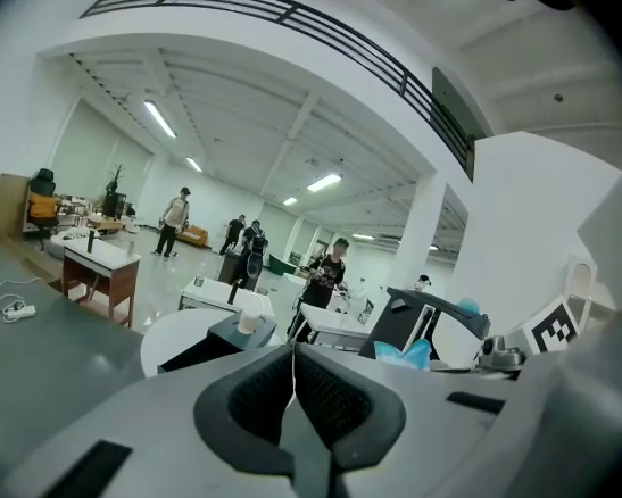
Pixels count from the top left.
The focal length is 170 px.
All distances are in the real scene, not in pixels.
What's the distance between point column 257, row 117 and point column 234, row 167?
roughly 292 centimeters

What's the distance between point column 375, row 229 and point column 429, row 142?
roughly 375 centimeters

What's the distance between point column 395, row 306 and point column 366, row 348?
roughly 41 centimeters

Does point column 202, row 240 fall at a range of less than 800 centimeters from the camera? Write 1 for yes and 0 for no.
1

